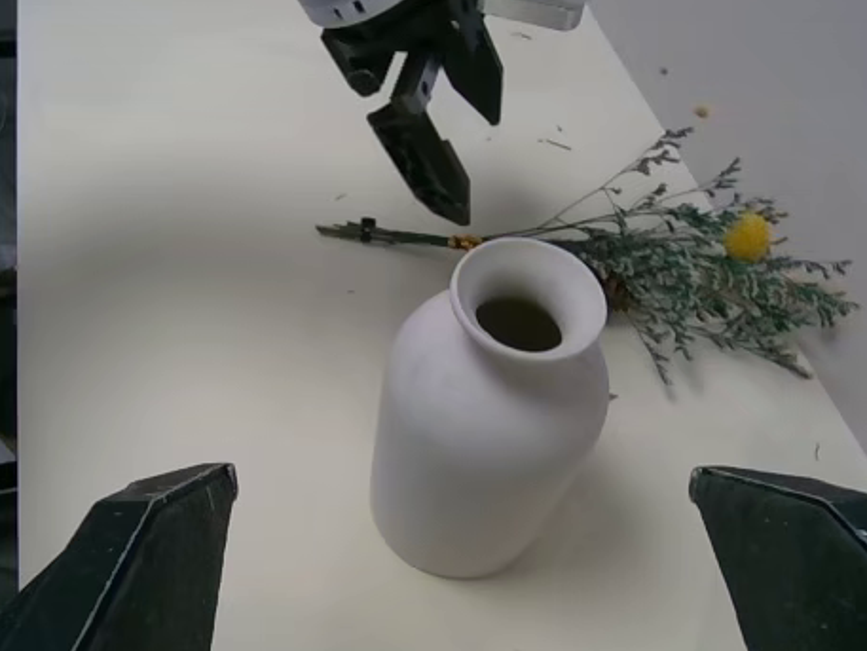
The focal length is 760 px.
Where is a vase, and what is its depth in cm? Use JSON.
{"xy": [498, 382], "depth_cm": 22.9}
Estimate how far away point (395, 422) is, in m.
0.260
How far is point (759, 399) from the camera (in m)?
0.402
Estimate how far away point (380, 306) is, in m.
0.389
